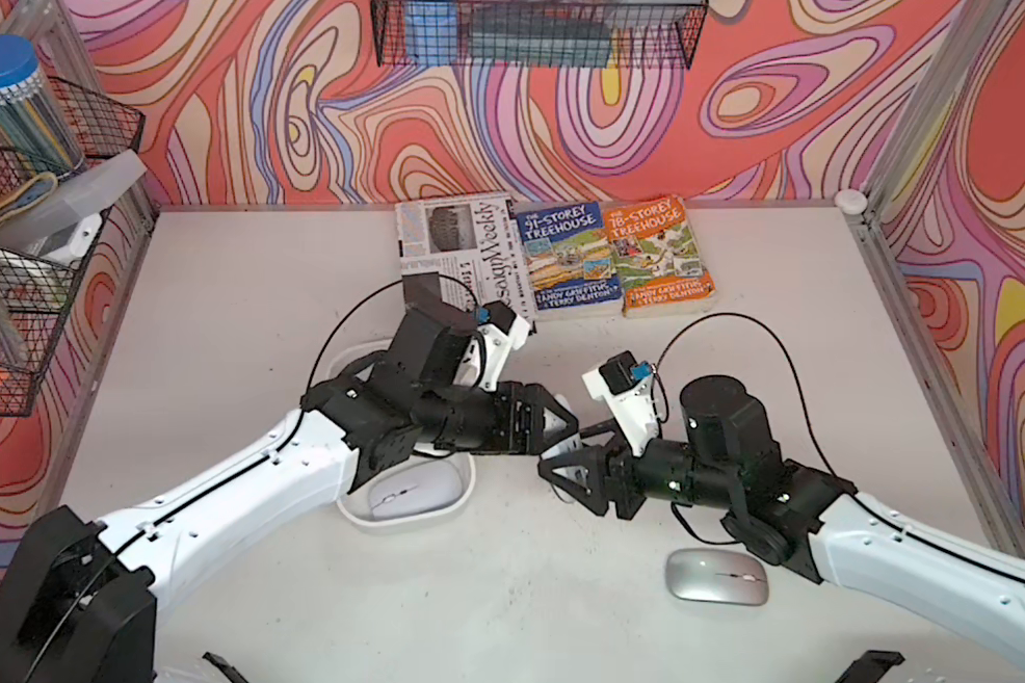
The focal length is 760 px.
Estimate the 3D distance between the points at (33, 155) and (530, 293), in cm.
62.0
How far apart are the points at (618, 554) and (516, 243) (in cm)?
45.8
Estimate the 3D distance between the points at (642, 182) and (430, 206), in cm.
34.6
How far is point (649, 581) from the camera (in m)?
0.860
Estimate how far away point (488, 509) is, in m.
0.913
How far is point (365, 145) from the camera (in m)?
1.177
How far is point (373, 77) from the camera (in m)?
1.094
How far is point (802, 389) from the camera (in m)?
0.684
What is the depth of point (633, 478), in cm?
72.0
